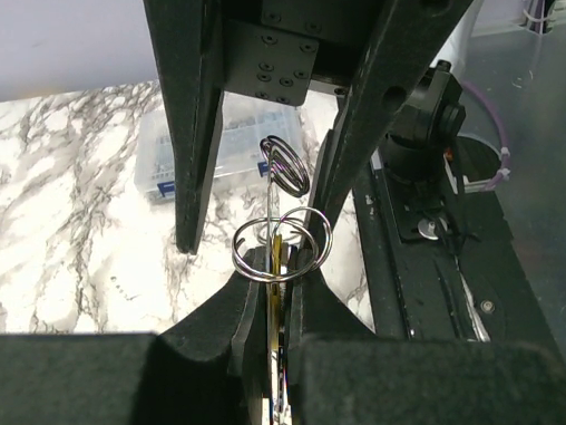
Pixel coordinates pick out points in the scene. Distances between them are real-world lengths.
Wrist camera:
1. distance from the spot at pixel [108, 128] to the spot at pixel [177, 143]? Tell me briefly.
About 56.0 centimetres, straight-line.
2. distance from the spot at pixel [526, 13] to the spot at pixel [211, 122]? Tell me briefly.
About 69.6 centimetres, straight-line.
3. distance from the spot at pixel [358, 27] to the spot at pixel [128, 78]? Tell me briefly.
About 69.0 centimetres, straight-line.
4. The spot at pixel [358, 27] and the spot at pixel [128, 78]: which is further from the camera? Answer in a sentence.
The spot at pixel [128, 78], it's more distant.
5. How much deeper does the spot at pixel [100, 230] sit in the image than the spot at pixel [211, 122]? Answer in a sentence.
That's about 37.6 centimetres.
